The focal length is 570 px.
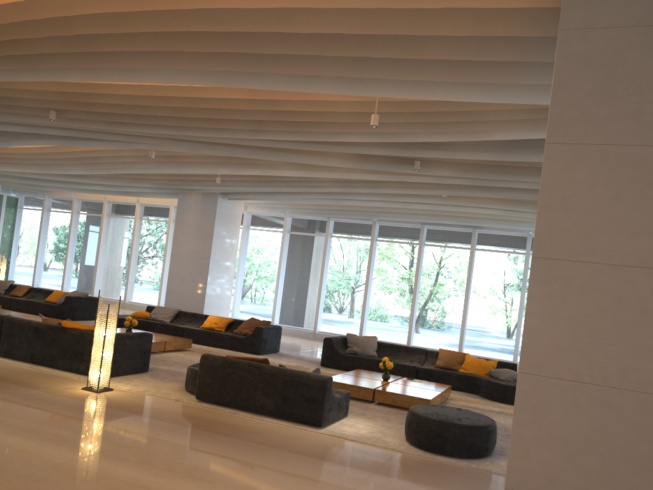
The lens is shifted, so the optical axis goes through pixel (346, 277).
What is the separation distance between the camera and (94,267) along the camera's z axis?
19.4 m

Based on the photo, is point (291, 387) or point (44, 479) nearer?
point (44, 479)

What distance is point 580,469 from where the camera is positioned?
2.91 meters

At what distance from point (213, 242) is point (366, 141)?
827 centimetres

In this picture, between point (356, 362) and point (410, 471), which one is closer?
point (410, 471)

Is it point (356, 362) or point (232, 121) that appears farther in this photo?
point (356, 362)

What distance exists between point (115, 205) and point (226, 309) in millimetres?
6697

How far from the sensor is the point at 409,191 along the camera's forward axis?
1056 centimetres

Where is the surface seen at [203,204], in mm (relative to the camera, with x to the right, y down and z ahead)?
(-3726, -1914, 14802)

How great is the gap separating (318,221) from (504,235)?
17.4 feet

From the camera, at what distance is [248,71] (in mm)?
5837

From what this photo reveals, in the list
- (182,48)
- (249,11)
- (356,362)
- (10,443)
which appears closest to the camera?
(10,443)

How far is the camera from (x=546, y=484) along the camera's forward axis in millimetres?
2967

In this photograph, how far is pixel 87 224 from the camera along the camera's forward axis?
772 inches

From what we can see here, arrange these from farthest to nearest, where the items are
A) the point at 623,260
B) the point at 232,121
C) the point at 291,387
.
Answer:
the point at 232,121 → the point at 291,387 → the point at 623,260

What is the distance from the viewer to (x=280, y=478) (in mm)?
4557

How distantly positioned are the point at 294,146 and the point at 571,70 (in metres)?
5.62

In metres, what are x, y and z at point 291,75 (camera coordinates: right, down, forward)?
(-0.56, -2.06, 5.76)

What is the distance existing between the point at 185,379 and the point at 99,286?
13557 millimetres

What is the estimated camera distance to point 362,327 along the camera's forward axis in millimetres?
15636

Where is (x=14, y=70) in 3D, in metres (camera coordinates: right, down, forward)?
(-3.87, -2.42, 6.61)

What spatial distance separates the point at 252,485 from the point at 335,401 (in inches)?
89.1

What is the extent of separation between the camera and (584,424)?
9.59 feet
